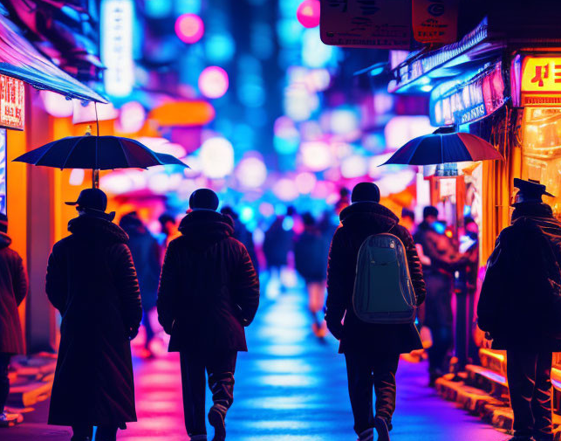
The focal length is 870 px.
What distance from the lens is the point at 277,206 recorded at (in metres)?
71.7

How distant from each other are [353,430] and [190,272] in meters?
2.78

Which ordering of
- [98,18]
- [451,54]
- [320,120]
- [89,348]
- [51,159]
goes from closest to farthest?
[89,348], [51,159], [451,54], [98,18], [320,120]

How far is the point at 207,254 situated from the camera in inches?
293

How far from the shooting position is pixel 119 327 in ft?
23.0

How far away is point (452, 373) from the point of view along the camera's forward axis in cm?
1187

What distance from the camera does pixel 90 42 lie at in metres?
18.0

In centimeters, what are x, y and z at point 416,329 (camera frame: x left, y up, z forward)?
(-117, -94, 750)

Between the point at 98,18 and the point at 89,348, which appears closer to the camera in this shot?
the point at 89,348

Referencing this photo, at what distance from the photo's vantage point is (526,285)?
288 inches

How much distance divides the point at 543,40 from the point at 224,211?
6644mm

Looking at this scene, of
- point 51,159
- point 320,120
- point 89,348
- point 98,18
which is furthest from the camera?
point 320,120

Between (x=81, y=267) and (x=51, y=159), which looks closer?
(x=81, y=267)

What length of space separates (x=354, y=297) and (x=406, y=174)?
1118 cm

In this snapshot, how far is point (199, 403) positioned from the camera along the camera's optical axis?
7.31 m

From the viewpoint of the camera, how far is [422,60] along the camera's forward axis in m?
12.5

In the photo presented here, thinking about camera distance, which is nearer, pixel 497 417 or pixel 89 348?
pixel 89 348

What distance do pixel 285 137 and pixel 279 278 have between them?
30.8m

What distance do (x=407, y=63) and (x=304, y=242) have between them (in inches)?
234

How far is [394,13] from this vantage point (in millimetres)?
9944

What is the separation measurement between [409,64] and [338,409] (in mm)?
5785

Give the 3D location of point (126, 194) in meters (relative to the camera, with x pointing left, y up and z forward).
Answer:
(4.22, 0.72, 23.89)

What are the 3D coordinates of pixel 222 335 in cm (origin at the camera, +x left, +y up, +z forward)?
(48, -96, 727)
